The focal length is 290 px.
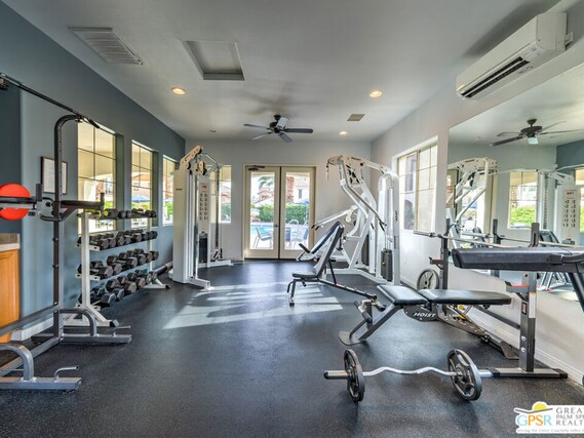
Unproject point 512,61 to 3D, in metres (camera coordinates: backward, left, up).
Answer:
(-2.36, -1.74, 1.25)

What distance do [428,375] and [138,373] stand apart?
7.09 ft

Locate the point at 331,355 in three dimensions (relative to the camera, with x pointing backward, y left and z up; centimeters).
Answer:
(-246, -32, -116)

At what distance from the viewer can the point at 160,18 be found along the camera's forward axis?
2.37 m

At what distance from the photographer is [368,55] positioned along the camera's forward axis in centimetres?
297

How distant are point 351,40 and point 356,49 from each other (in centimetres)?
18

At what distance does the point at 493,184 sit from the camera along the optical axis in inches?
121

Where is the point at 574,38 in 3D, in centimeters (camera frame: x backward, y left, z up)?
(-215, -201, 129)

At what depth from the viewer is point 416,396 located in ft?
6.38

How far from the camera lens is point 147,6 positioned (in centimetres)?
221

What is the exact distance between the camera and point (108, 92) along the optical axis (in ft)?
11.9

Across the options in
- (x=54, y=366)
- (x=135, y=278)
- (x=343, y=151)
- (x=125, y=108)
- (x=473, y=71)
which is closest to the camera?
(x=54, y=366)

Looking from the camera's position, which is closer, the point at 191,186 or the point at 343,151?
the point at 191,186

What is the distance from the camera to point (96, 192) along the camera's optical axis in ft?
12.0

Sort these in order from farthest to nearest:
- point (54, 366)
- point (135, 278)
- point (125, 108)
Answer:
point (125, 108) > point (135, 278) > point (54, 366)

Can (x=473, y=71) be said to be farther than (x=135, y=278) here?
No

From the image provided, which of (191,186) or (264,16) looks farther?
(191,186)

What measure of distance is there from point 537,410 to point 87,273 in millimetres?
3733

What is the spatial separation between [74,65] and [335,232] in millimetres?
3580

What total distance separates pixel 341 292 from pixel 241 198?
3.51 metres

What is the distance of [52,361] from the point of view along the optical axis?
221 centimetres

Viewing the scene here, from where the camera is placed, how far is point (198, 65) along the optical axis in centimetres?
324

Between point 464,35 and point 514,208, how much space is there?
5.41 ft
